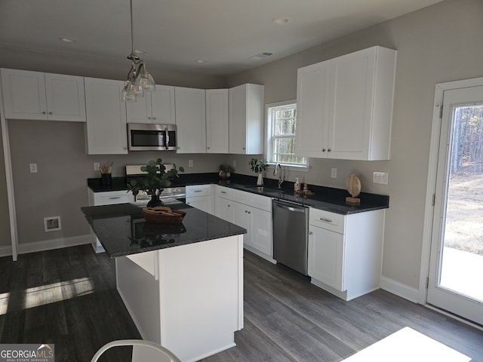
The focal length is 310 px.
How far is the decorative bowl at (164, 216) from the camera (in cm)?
228.9
